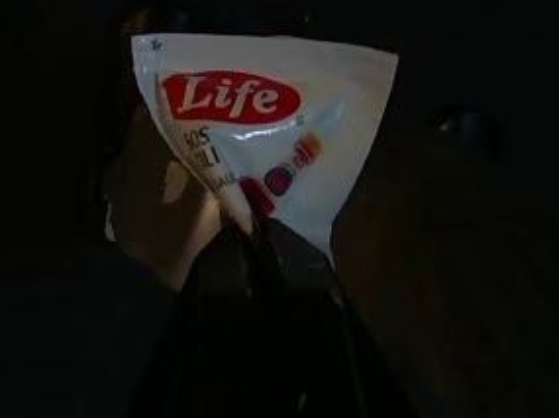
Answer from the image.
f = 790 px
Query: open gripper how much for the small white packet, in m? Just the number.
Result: 0.038
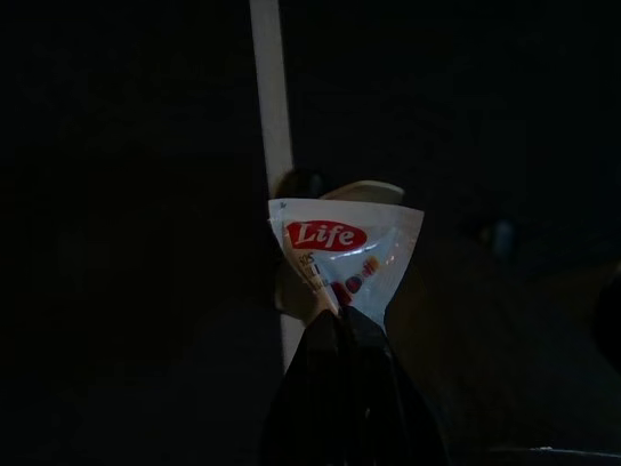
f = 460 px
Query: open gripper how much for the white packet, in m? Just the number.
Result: 0.036
